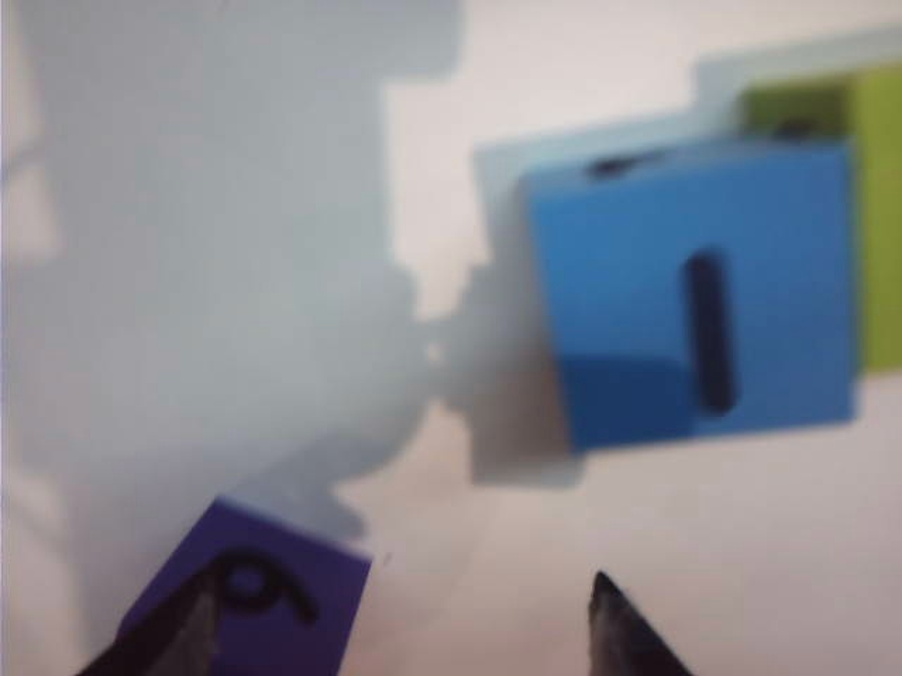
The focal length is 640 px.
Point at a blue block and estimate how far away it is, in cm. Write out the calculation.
Pixel: (696, 261)
Edge pixels: (547, 307), (852, 273)
Apparent span = √((852 − 547)² + (307 − 273)²) = 307 px
Physical span ≈ 4.9 cm
Depth = focal length × physical span / apparent span = 640 × 4.9 / 307 = 10.2 cm
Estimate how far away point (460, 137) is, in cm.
15.0
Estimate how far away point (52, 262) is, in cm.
17.0
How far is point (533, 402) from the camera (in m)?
0.171
